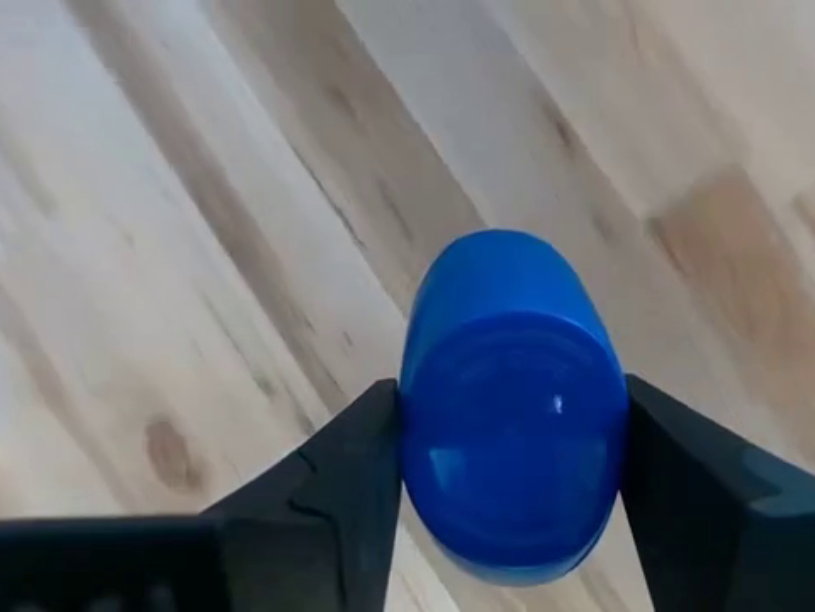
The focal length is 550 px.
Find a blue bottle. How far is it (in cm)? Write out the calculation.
Pixel: (513, 376)
Endpoints: (401, 407), (627, 407)
Apparent size = 627 - 401 = 226 px
Physical size ≈ 3.7 cm
Distance from the camera = focal length · physical size / apparent size = 550 · 3.7 / 226 = 9.0 cm
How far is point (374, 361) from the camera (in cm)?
20.3
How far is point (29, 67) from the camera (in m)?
0.22
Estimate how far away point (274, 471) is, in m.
0.07
